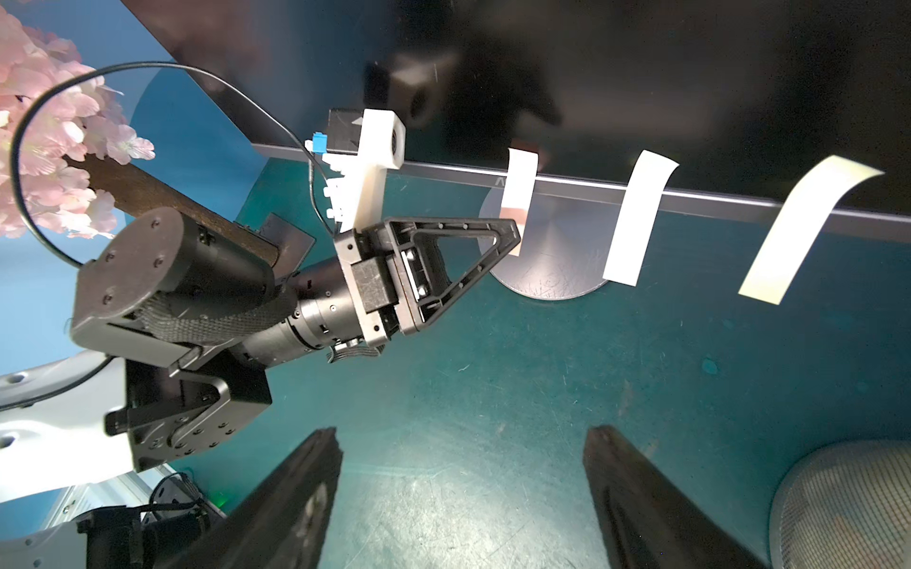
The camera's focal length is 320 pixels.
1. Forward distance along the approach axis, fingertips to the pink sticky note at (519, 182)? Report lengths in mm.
Roughly 168 mm.
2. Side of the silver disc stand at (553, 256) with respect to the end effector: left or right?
I'm going with right.
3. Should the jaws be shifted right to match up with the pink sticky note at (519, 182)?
yes
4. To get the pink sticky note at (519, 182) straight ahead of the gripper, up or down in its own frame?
Move the gripper up.
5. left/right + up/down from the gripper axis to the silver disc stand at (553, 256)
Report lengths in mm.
Go 122 mm right and 77 mm down.
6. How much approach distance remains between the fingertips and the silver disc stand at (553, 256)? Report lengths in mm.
About 308 mm along the axis.
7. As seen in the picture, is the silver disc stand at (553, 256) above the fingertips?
Yes.
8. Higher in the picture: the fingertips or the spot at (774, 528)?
In the picture, the fingertips appear higher than the spot at (774, 528).
